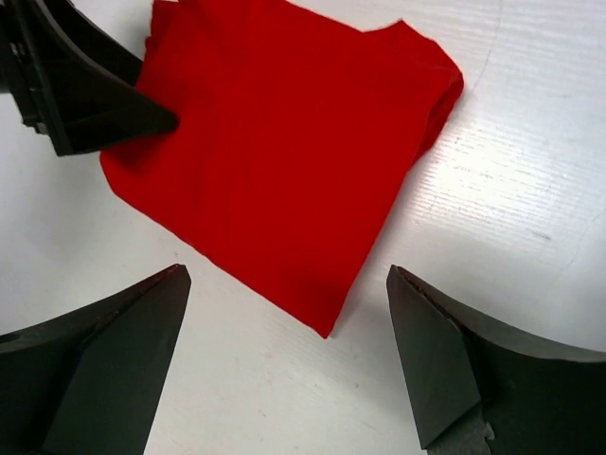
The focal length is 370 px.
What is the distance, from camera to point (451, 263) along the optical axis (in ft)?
0.83

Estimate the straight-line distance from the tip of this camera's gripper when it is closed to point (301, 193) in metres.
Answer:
0.12

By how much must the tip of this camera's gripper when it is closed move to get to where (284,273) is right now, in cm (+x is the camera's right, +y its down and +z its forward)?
(-0.8, 1.3, 12.7)

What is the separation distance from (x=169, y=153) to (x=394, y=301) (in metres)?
0.23

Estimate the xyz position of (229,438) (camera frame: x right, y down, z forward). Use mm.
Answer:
(-67, 186, 334)

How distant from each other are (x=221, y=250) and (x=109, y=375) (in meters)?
0.21

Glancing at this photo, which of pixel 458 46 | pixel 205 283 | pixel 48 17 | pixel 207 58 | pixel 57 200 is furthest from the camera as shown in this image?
pixel 57 200

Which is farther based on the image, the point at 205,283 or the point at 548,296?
the point at 205,283

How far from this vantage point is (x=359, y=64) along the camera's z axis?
24.8cm

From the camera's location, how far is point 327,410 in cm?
29.5

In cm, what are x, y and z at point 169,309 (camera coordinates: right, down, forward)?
(-4.6, 2.6, 12.8)

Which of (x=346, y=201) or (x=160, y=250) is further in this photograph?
(x=160, y=250)

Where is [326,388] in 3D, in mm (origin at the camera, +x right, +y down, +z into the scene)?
(18, 123, 294)

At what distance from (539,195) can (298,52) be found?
0.618ft

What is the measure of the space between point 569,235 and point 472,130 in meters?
0.09

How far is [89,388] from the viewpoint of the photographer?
0.266 ft

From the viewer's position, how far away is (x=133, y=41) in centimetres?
36.6

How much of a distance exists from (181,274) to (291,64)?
7.51 inches

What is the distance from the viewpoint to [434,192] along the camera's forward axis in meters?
0.26

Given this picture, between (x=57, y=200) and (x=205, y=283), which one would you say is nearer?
(x=205, y=283)

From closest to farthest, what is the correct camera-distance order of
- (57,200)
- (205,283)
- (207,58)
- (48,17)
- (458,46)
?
(48,17), (458,46), (207,58), (205,283), (57,200)

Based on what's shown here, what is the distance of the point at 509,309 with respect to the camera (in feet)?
0.79

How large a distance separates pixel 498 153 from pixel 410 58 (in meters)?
0.09

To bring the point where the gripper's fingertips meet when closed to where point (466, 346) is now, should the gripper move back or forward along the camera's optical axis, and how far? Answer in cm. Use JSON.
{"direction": "back", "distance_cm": 7.0}

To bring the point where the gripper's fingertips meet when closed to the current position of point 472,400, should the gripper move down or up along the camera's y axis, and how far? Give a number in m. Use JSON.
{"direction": "down", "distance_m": 0.019}

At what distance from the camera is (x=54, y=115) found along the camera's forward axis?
9.42 inches

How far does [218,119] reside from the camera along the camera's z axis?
0.29 m
